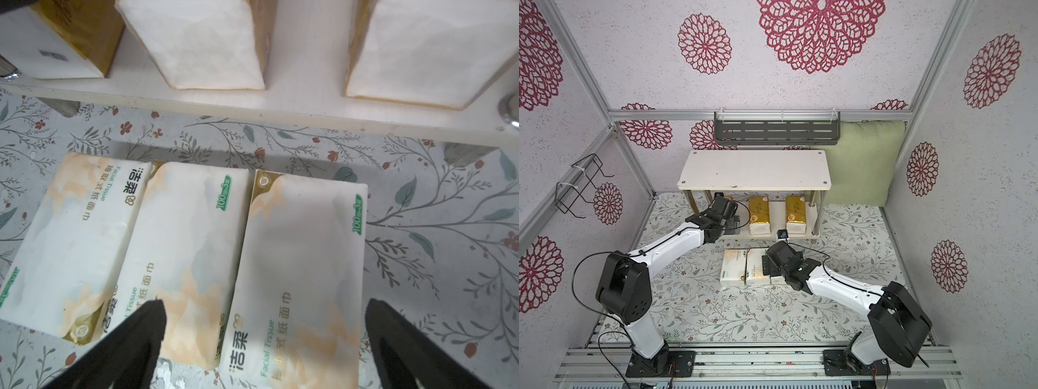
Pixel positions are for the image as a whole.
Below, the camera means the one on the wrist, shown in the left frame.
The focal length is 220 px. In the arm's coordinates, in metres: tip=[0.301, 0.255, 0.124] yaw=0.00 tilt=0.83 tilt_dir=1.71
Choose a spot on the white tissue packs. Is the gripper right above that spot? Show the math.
White tissue packs: pixel (303, 252)
Spot straight below the gripper: (277, 302)
Error right in the image ≈ 0.018 m
Error up in the image ≈ 0.030 m
Image right, in the arm's axes = (cos(yaw), sin(yaw)) = (cos(0.00), sin(0.00)) = (1.000, 0.000)
Image up, in the arm's axes = (-sin(yaw), cos(yaw)) = (0.000, 1.000)
Move = error right · image right + error up · image up = 0.018 · (1.000, 0.000) + 0.030 · (0.000, 1.000) = (0.018, 0.030) m
New position = tip + move = (0.301, 0.255) + (0.018, 0.030) = (0.319, 0.285) m
Distance to move = √(0.018² + 0.030²) = 0.035 m
Lined up (within 0.02 m)? 0.035 ≥ 0.02, so no
